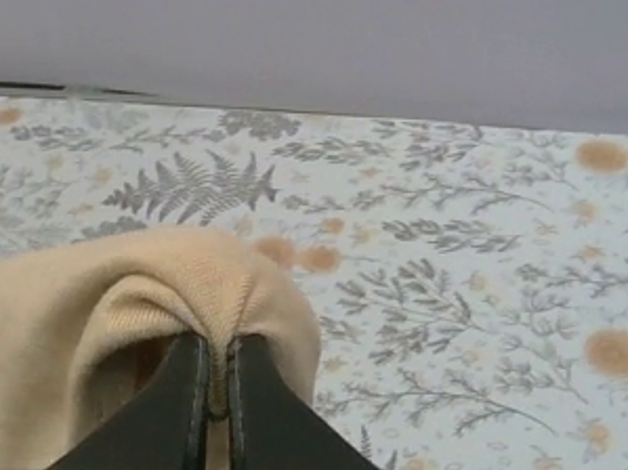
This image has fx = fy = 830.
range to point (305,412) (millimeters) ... 99
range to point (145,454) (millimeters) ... 84
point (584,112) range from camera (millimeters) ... 751
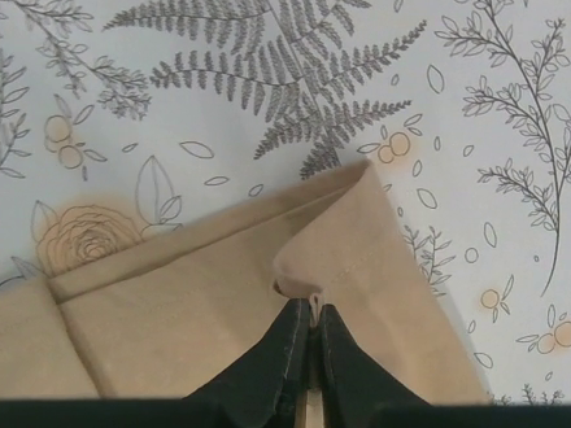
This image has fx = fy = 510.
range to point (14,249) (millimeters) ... 198
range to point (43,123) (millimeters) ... 189
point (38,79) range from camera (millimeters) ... 185
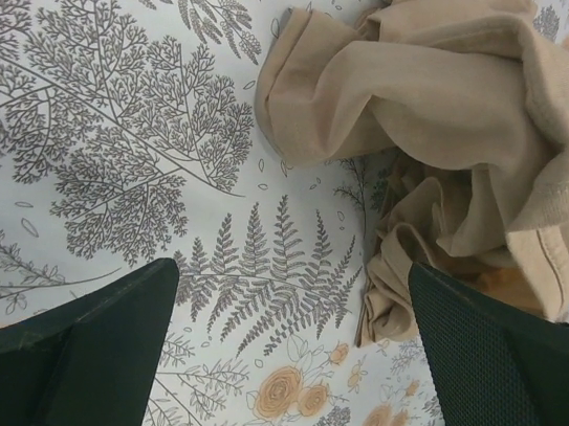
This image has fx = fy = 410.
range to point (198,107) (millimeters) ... 194
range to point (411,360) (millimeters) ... 382
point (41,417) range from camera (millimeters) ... 71
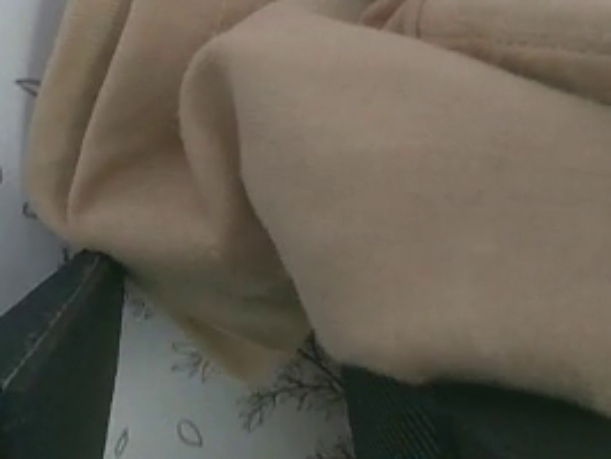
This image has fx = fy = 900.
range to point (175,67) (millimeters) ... 139
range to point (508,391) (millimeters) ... 93
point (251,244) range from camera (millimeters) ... 131
